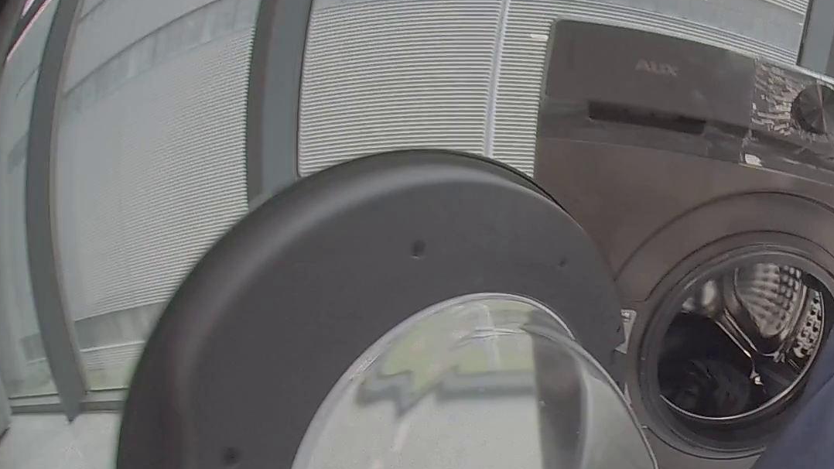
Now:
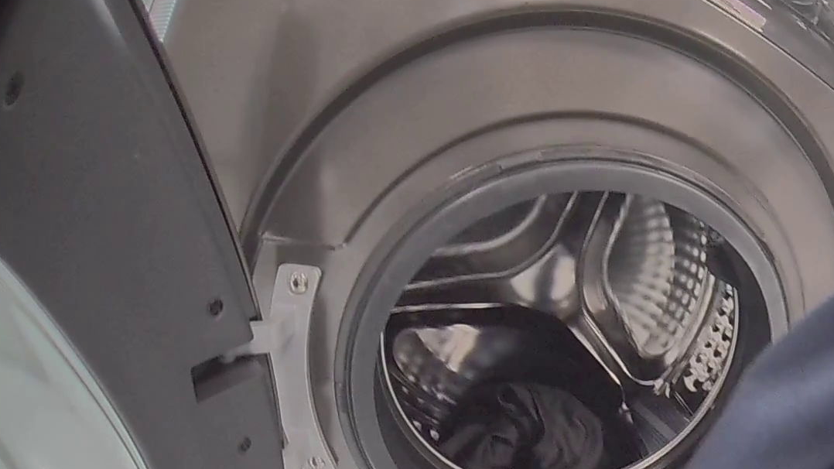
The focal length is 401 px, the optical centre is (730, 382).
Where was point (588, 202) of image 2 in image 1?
hidden
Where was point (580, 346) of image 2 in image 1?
[723, 333]
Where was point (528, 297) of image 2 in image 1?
[689, 307]
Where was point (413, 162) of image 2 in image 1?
[673, 264]
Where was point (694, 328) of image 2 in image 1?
[797, 315]
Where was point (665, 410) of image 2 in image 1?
[782, 370]
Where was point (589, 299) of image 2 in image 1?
[728, 304]
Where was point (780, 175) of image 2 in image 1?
[831, 237]
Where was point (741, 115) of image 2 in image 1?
[807, 216]
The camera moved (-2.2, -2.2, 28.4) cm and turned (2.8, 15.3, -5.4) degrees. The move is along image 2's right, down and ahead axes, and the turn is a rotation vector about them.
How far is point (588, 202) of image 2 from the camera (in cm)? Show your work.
In image 1: hidden, so can't triangulate
Depth by eye ≈ 44.5 cm
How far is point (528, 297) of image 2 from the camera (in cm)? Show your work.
In image 1: (689, 307)
Lens distortion: too large to triangulate
Depth by eye ≈ 46.4 cm
